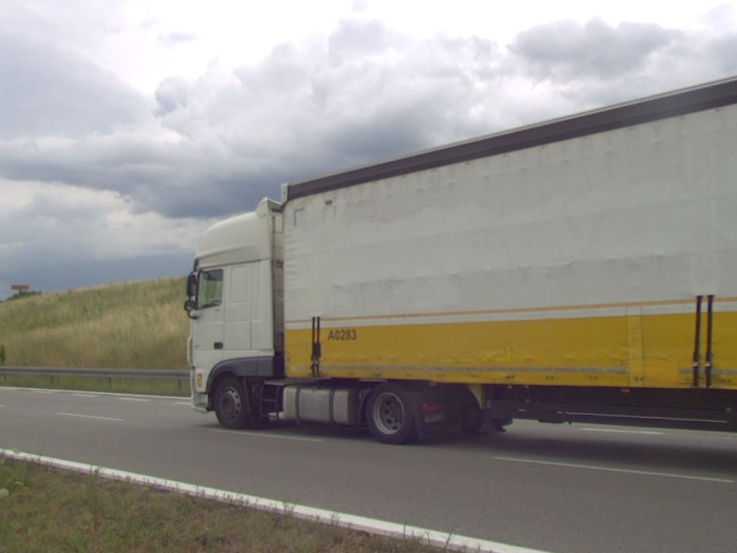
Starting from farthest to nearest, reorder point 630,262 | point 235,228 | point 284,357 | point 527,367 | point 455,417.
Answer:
point 235,228
point 284,357
point 455,417
point 527,367
point 630,262

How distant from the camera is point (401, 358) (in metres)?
10.8

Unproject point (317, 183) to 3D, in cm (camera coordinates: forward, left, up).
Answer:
(1216, 80, 142)

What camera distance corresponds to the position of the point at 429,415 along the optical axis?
35.3ft

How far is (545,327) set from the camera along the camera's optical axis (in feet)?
30.5

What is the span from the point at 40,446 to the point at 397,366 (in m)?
5.51

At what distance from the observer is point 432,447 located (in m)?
10.3

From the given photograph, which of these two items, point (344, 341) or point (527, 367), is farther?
point (344, 341)

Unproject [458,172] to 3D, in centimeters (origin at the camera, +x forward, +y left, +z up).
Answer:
(1031, -120, 133)

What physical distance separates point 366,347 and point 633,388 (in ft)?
12.7

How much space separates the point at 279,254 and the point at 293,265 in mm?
384

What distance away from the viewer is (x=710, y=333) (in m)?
8.03

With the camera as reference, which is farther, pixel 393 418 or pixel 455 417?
pixel 393 418

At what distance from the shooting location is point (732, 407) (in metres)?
8.39

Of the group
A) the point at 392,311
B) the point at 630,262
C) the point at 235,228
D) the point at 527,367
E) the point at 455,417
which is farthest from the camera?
the point at 235,228

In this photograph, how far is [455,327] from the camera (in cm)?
1019

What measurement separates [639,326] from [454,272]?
2.61m

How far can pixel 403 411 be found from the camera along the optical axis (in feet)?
36.6

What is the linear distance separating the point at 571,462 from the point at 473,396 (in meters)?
1.65

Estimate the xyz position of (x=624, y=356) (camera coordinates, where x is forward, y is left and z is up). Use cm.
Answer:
(862, -288, -88)

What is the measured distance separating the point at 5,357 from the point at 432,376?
3479 cm

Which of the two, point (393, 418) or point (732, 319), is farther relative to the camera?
point (393, 418)

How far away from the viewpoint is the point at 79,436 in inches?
494
